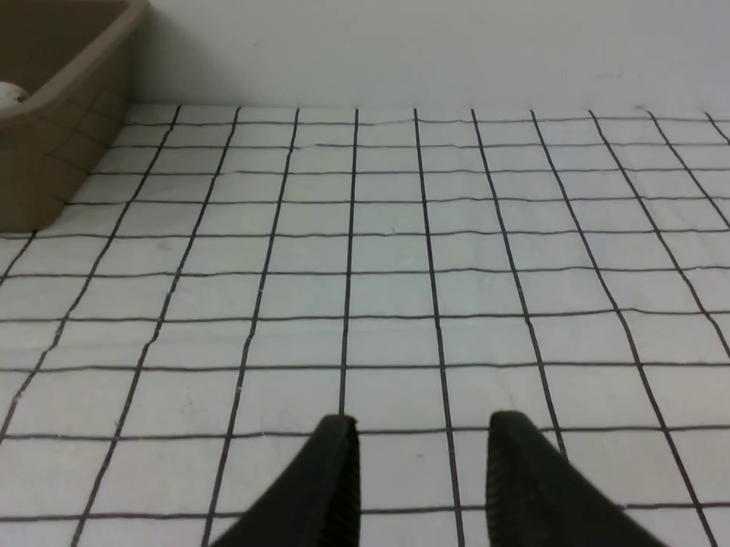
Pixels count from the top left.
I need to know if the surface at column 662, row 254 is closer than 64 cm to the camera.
yes
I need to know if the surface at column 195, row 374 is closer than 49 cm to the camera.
yes
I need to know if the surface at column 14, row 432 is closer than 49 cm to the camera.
yes
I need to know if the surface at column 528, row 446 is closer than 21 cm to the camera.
yes
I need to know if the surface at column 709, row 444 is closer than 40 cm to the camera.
yes
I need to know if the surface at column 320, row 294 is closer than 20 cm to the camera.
no
